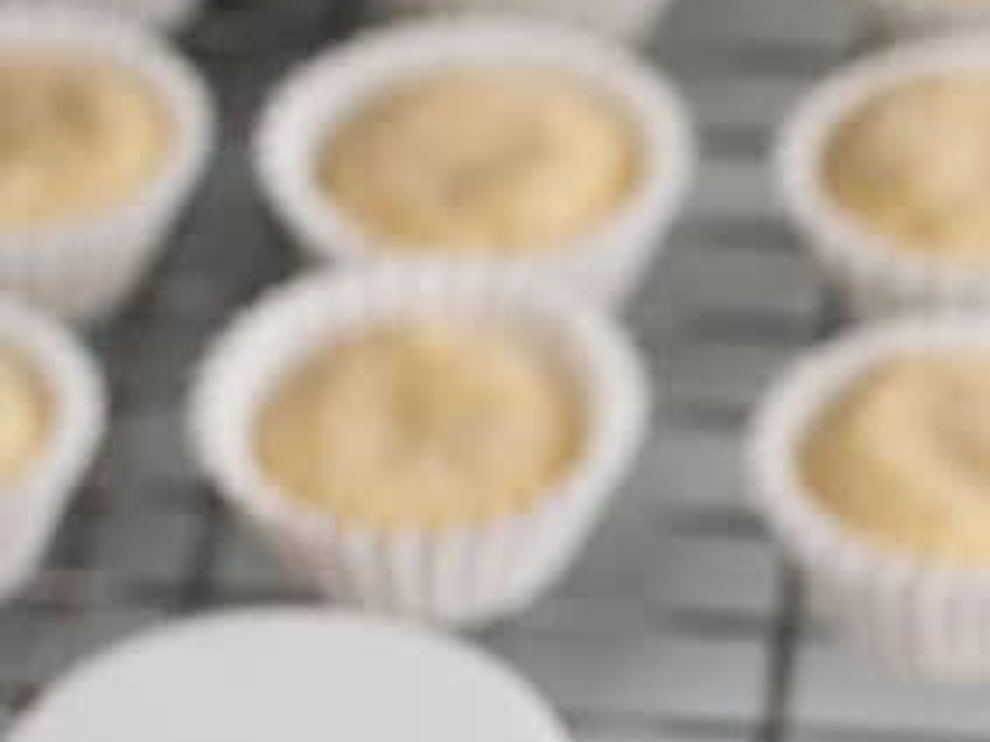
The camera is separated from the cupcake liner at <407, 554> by sixty-six centimetres.
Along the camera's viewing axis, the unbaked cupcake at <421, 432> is sixty-seven centimetres out.
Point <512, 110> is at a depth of seventy-one centimetres.
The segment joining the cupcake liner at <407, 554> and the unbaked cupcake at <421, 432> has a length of two centimetres.
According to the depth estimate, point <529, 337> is sixty-eight centimetres from the camera.
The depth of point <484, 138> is seventy-one centimetres.
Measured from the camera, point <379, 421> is sixty-seven centimetres away.
